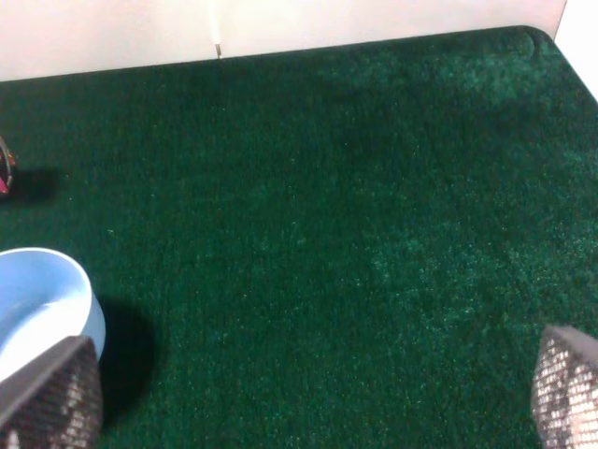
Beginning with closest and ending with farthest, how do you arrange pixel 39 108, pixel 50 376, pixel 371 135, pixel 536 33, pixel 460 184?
pixel 50 376 < pixel 460 184 < pixel 371 135 < pixel 39 108 < pixel 536 33

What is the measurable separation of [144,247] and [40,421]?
40.5 cm

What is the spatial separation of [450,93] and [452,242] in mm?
202

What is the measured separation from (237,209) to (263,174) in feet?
0.157

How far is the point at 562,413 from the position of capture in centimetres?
10.3

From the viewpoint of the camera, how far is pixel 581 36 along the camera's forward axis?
25.31 inches

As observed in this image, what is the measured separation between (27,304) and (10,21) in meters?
0.343

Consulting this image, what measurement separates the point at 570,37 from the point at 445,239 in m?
0.352

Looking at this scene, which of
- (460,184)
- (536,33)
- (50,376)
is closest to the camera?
(50,376)

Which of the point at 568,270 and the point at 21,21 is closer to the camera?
the point at 568,270

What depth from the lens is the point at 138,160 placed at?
1.815 ft

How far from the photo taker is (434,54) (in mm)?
647

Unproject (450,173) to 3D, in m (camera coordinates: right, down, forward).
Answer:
(0.138, -0.047, 0.525)

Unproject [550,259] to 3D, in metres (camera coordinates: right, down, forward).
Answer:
(0.200, 0.028, 0.460)

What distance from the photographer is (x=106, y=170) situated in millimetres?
545

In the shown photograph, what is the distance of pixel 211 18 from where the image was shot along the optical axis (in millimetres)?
636

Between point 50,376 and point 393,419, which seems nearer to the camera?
point 50,376

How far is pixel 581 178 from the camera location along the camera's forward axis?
517 millimetres

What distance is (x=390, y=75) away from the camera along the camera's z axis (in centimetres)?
62.5

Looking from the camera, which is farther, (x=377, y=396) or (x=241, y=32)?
(x=241, y=32)

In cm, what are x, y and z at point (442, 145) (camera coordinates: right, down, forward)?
(13.6, -7.6, 55.0)

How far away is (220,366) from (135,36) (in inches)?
16.06

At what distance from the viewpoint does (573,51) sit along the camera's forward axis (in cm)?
66.0
